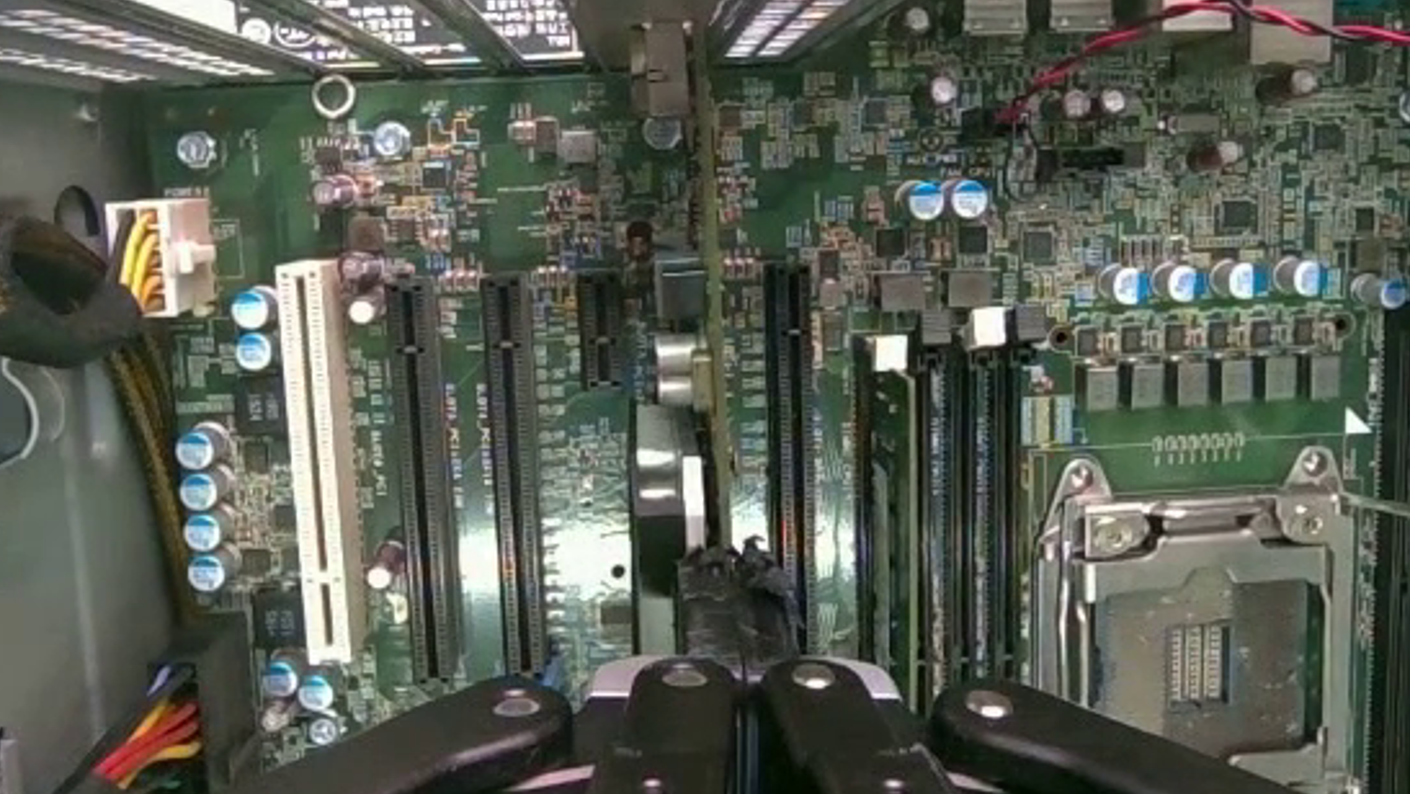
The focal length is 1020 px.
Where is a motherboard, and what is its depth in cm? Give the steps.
Location: (1047, 377)
Edges: (174, 356), (1387, 405)
Size in pixels = sqrt((1387 - 174)**2 + (405 - 356)**2) = 1214 px
Real size ~ 27.6 cm
Depth = focal length * real size / size in pixels = 1020 * 27.6 / 1214 = 23.2 cm
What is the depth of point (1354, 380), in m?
0.233
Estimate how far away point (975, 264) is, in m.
0.227
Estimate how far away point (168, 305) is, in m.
0.197
